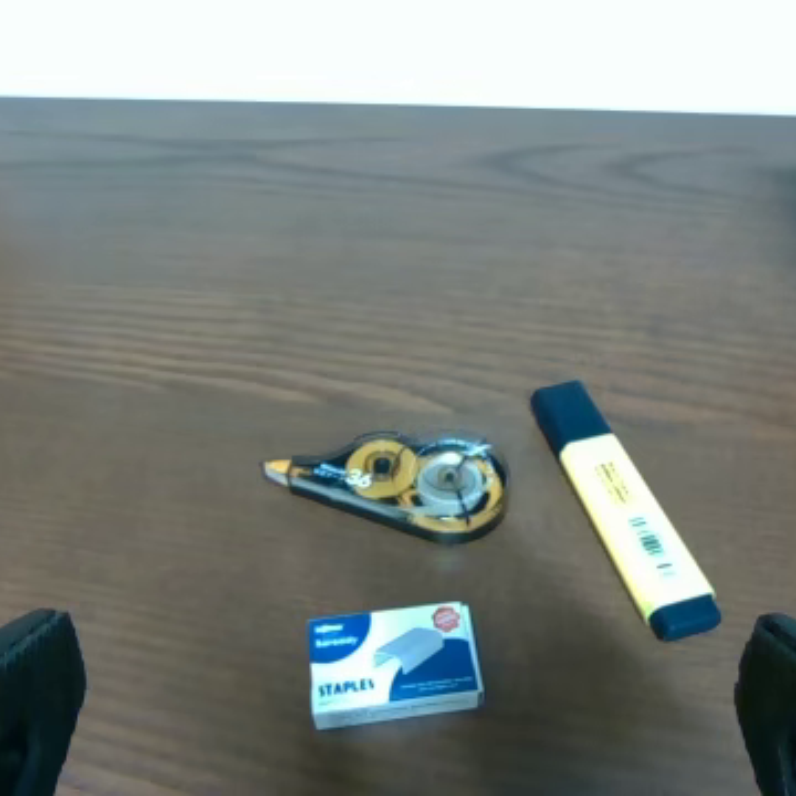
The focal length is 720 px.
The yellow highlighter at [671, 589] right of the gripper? Yes.
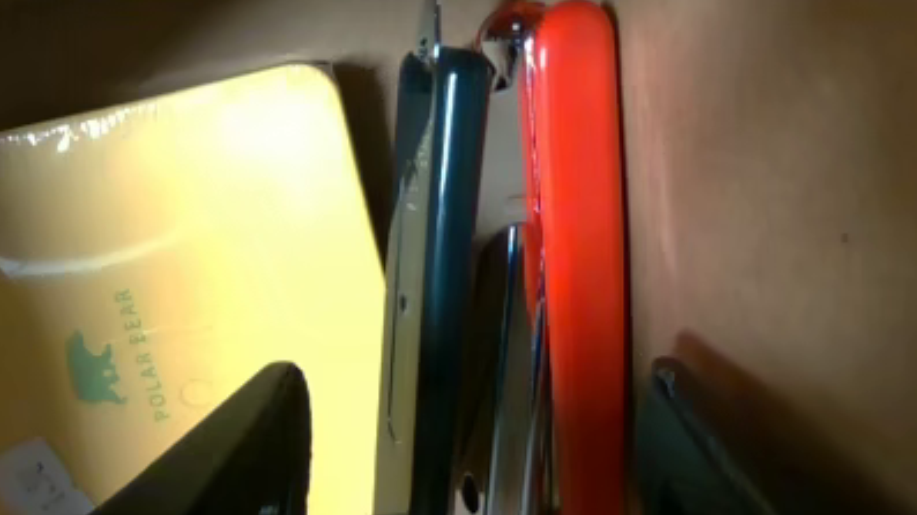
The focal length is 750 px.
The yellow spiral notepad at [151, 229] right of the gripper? No.
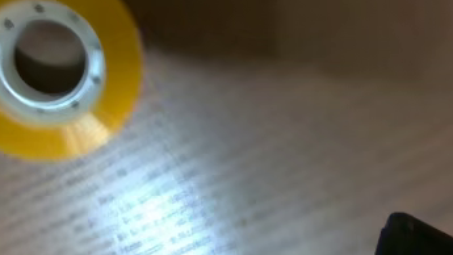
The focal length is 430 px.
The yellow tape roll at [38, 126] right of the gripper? No.
